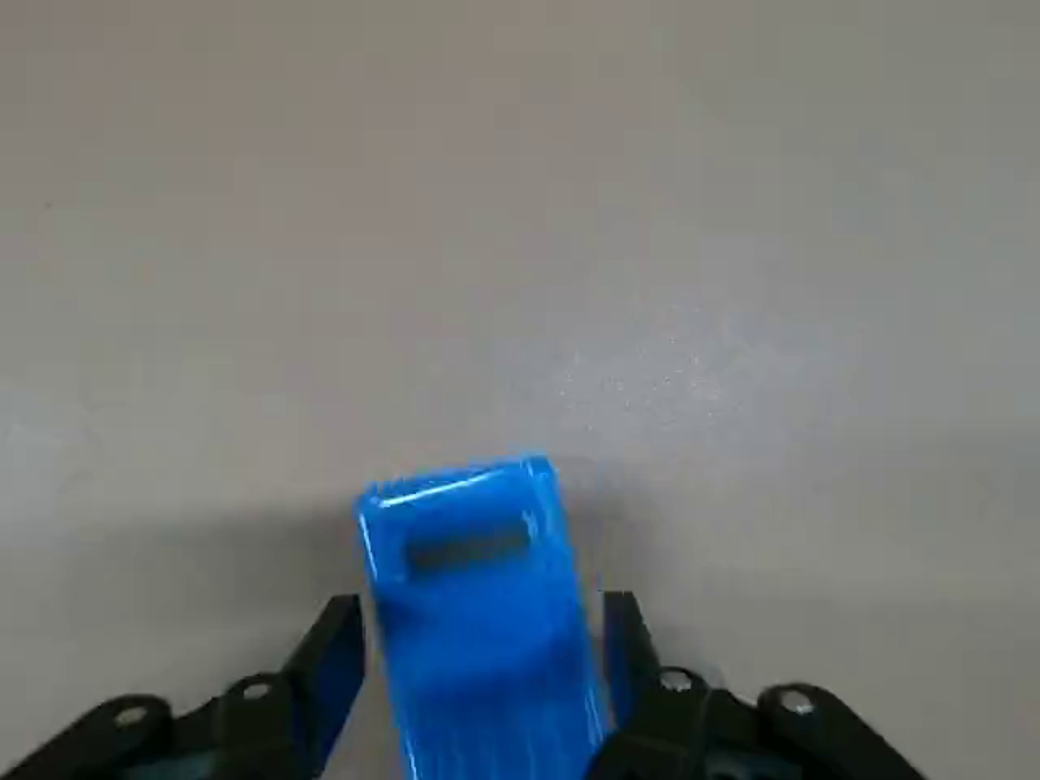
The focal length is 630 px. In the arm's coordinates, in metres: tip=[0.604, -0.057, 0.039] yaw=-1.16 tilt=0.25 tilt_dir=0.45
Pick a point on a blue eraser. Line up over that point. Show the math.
Blue eraser: at (478, 603)
Going straight down, the gripper lands at: (487, 613)
Gap right in the picture ≈ -0.002 m
Gap up in the picture ≈ 0.003 m
Picture right, in the arm's axes = (cos(yaw), sin(yaw)) = (cos(-1.16), sin(-1.16)) = (0.399, -0.917)
Picture up, in the arm's axes = (-sin(yaw), cos(yaw)) = (0.917, 0.399)
Move = gap right · picture right + gap up · picture up = -0.002 · (0.399, -0.917) + 0.003 · (0.917, 0.399) = (0.002, 0.003) m
Target = tip + move = (0.604, -0.057) + (0.002, 0.003) = (0.606, -0.054) m
Distance to move = √(0.002² + 0.003²) = 0.004 m
Lined up before moving (within 0.02 m)? 0.004 < 0.02, so yes
